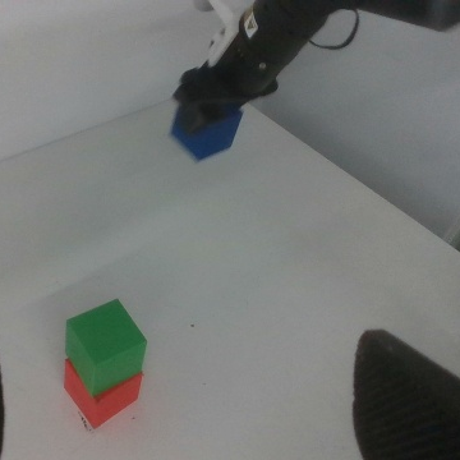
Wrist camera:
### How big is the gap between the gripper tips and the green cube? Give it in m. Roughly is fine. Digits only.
0.35

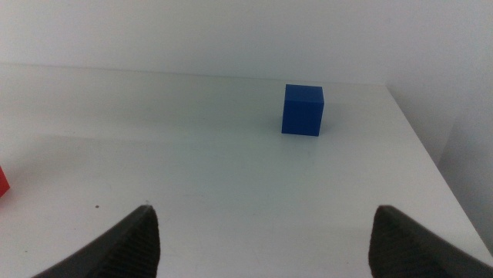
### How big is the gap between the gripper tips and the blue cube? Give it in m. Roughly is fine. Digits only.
0.35

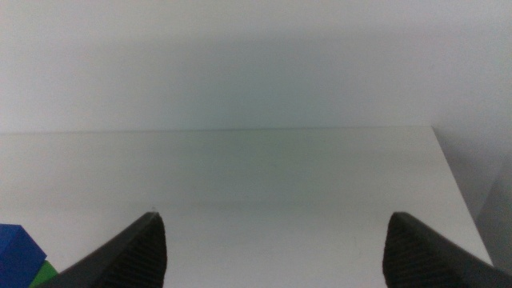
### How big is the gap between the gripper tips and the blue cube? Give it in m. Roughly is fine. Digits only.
0.33

